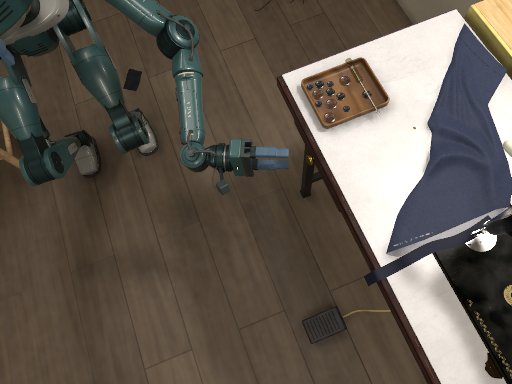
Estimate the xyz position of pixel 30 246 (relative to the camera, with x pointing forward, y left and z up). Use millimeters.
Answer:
(1620, 912, -220)

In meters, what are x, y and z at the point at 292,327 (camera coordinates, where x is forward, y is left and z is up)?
(1.438, -0.131, -0.486)

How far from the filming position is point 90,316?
150.4cm

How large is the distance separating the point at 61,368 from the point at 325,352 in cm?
94.9

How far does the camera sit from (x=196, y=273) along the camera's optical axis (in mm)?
1532

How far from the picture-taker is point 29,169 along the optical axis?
124.5 centimetres

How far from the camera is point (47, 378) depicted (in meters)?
1.437

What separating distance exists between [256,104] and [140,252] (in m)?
0.802

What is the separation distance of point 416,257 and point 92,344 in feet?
4.039

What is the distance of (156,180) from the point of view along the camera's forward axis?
5.523ft

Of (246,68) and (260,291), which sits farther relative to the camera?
(246,68)

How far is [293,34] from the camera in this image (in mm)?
1902

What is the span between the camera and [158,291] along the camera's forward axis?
4.981 ft

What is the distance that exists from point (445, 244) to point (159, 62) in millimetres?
1579

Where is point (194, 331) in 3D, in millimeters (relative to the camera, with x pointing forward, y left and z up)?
(1457, 224, -507)

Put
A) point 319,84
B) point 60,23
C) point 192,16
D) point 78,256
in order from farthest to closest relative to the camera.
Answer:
point 192,16 > point 78,256 > point 60,23 > point 319,84

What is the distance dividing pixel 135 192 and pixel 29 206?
45.3cm

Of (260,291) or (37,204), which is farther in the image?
(37,204)

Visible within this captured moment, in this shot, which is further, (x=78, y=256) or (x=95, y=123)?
(x=95, y=123)

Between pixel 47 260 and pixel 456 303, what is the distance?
147.9 centimetres

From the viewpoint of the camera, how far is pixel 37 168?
124.5cm

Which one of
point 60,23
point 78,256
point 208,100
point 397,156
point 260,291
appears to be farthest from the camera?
point 208,100

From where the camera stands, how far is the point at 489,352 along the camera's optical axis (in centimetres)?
68.3
